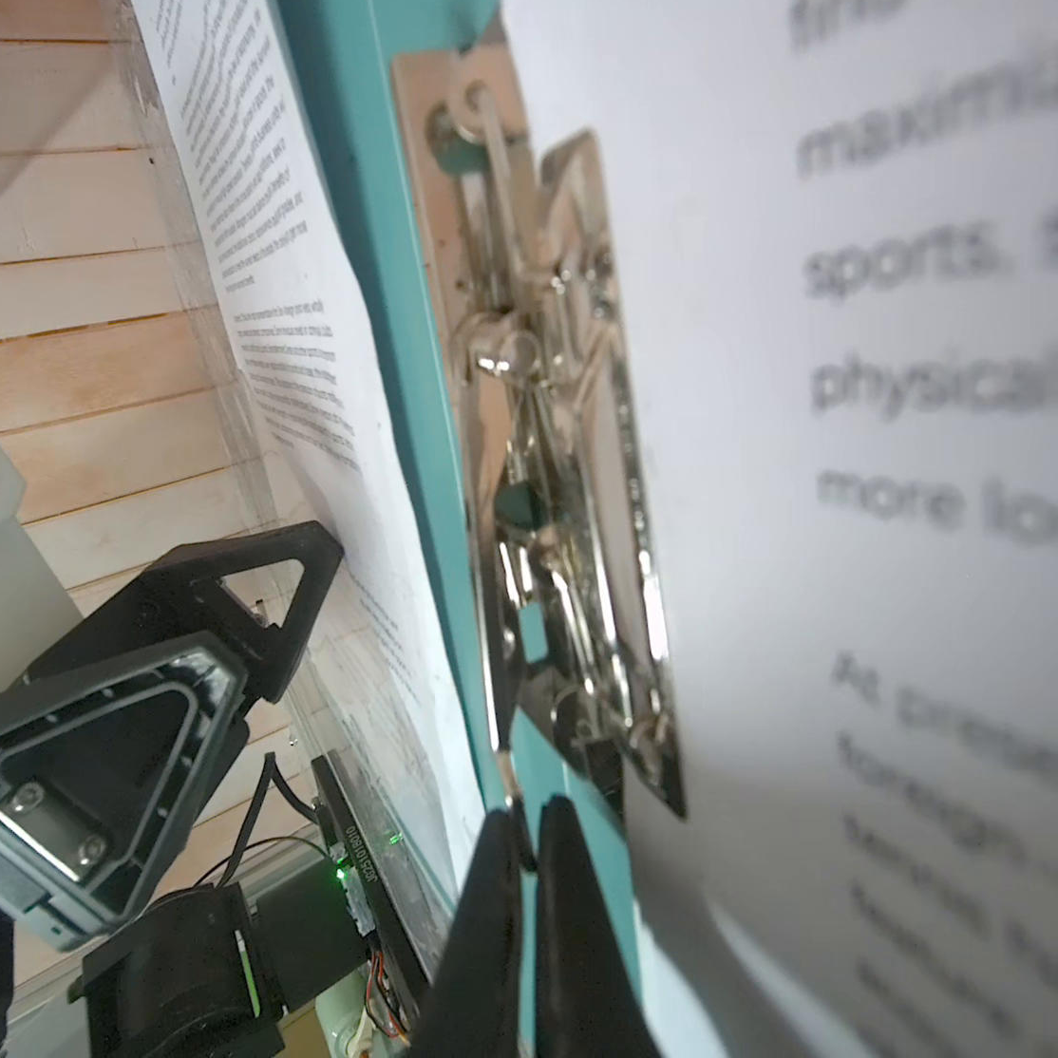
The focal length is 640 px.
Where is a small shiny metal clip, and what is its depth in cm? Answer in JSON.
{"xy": [553, 553], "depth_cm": 8.3}
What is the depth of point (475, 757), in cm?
14.5
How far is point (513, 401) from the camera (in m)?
0.081
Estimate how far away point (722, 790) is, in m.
0.065
